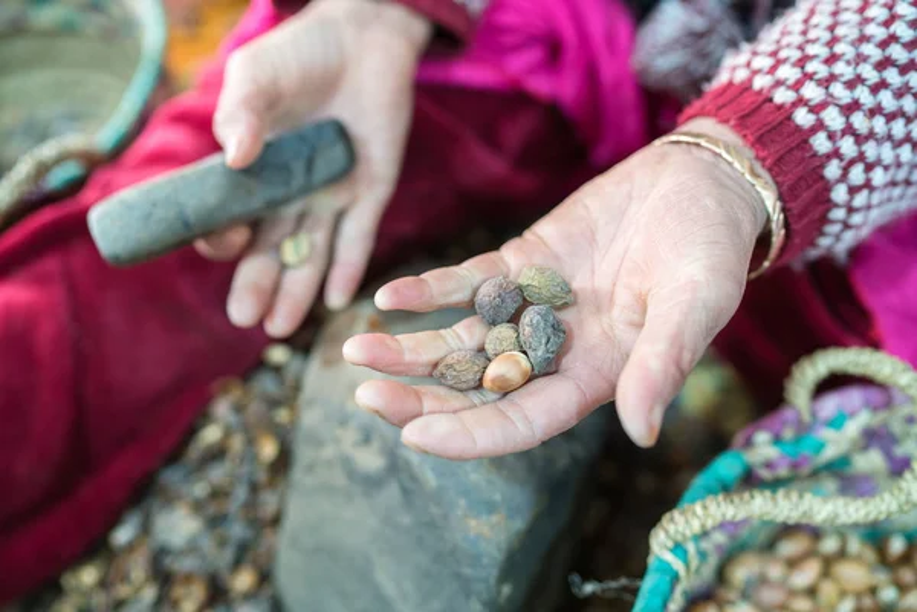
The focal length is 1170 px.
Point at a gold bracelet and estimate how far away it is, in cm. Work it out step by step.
Pixel: (749, 176)
Endpoints: (700, 133), (784, 240)
Span in the image = √((784 - 700)² + (240 - 133)²) = 136 px
Real span ≈ 5.4 cm
Depth = focal length × real span / span in the image = 1170 × 5.4 / 136 = 46.5 cm
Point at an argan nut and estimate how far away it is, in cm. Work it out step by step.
Pixel: (541, 335)
Endpoints: (540, 306), (543, 372)
Span in the image = √((543 - 540)² + (372 - 306)²) = 66 px
Real span ≈ 2.5 cm
Depth = focal length × real span / span in the image = 1170 × 2.5 / 66 = 44.3 cm
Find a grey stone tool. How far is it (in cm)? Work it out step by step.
Pixel: (217, 193)
Endpoints: (95, 239), (352, 147)
Span in the image = √((352 - 95)² + (239 - 147)²) = 273 px
Real span ≈ 12.3 cm
Depth = focal length × real span / span in the image = 1170 × 12.3 / 273 = 52.7 cm
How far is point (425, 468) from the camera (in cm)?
50.9
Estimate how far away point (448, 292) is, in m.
0.467
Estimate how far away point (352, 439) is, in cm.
53.8
